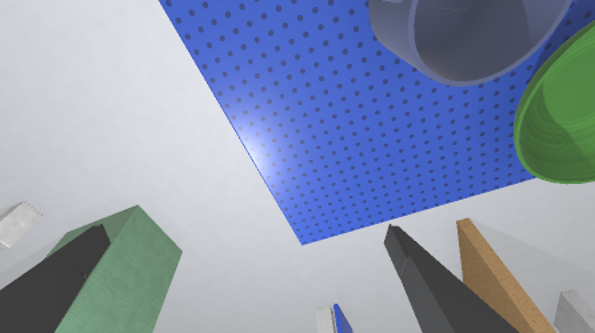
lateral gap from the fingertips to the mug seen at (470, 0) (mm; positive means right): +159
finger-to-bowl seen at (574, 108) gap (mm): 337
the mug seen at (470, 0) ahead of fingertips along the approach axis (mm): 176
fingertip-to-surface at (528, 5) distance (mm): 209
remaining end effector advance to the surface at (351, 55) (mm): 184
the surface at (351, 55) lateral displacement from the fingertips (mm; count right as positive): +76
